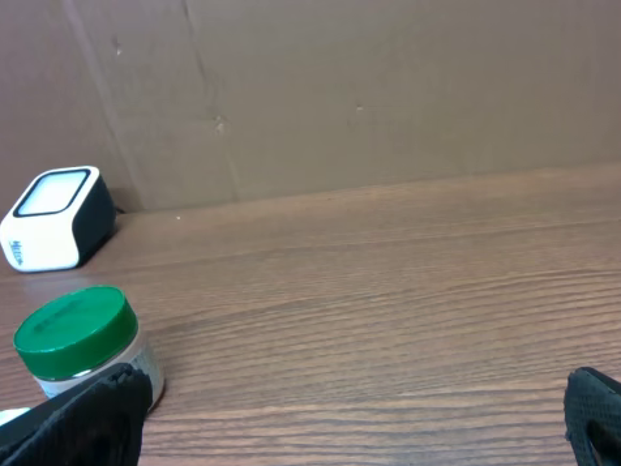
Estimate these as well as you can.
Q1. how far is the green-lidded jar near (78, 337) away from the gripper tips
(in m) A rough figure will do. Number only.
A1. 0.24

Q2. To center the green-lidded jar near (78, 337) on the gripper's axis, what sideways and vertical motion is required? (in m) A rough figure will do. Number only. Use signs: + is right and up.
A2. (-0.18, -0.09)

